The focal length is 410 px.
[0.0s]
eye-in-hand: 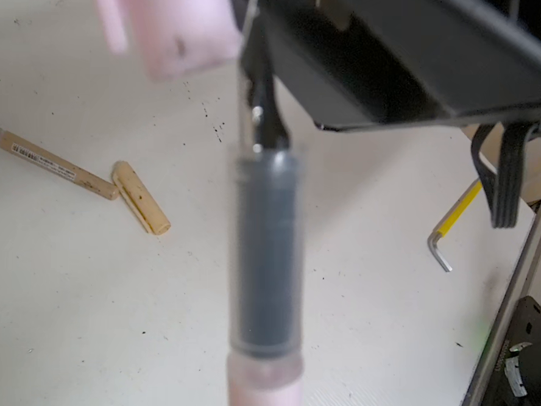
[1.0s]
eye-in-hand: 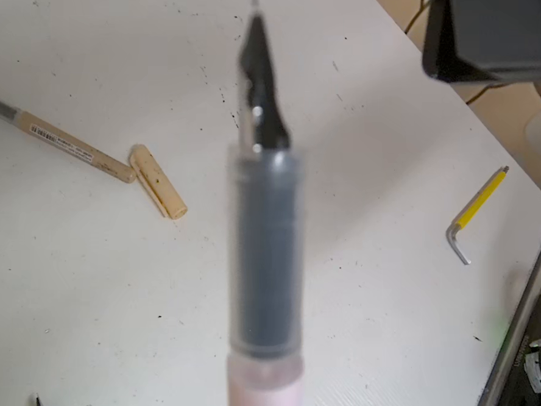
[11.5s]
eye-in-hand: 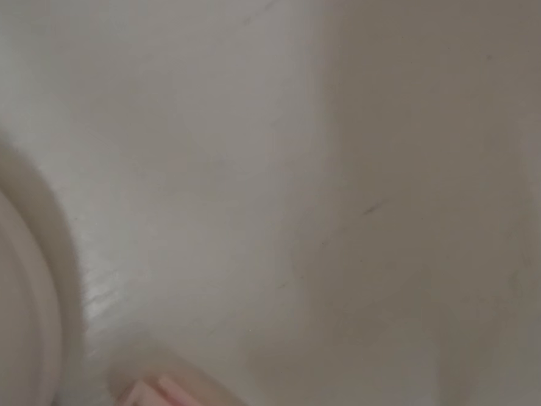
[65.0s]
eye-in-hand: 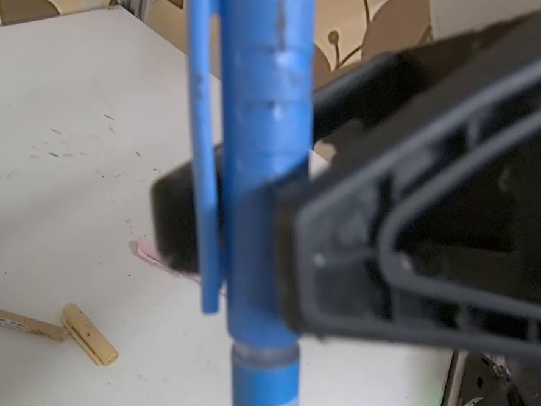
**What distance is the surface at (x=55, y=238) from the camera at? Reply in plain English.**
From the lens, the surface at (x=55, y=238) is about 38.0 cm away.

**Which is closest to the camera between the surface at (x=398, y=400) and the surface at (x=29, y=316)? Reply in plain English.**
In the depth comparison of the surface at (x=398, y=400) and the surface at (x=29, y=316), the closer one is the surface at (x=29, y=316).

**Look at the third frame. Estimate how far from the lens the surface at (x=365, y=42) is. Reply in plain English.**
Along the camera's viewing axis, the surface at (x=365, y=42) is 9.7 cm out.

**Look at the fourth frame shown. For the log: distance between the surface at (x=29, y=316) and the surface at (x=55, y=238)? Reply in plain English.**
Taking depth into account, the surface at (x=29, y=316) and the surface at (x=55, y=238) are 8.0 cm apart.

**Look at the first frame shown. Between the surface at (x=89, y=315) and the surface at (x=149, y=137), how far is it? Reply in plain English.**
Straight-line distance, the surface at (x=149, y=137) to the surface at (x=89, y=315): 14.9 cm.

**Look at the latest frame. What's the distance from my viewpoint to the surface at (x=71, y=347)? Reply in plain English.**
The camera sees the surface at (x=71, y=347) at a depth of 31.5 cm.

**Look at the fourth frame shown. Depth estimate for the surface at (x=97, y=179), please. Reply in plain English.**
The camera sees the surface at (x=97, y=179) at a depth of 45.1 cm.

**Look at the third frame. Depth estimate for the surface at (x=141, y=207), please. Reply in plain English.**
The camera is separated from the surface at (x=141, y=207) by 9.0 cm.

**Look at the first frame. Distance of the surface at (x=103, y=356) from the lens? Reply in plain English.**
The estimated depth of the surface at (x=103, y=356) from the camera is 24.5 cm.

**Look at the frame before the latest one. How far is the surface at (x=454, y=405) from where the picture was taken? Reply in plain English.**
The z-distance from the camera to the surface at (x=454, y=405) is 10.4 cm.

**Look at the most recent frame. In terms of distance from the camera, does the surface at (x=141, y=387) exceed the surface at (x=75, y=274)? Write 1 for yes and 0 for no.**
0

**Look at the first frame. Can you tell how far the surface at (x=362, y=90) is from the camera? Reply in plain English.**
From where the picture was taken, the surface at (x=362, y=90) is about 9.6 cm away.

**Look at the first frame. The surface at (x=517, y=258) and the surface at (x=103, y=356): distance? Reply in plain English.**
The surface at (x=517, y=258) and the surface at (x=103, y=356) sit about 48.7 cm from each other.

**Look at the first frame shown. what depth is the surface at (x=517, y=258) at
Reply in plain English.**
The distance between the lens and the surface at (x=517, y=258) is 50.5 cm.

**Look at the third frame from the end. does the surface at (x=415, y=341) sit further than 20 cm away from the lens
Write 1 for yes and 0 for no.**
1

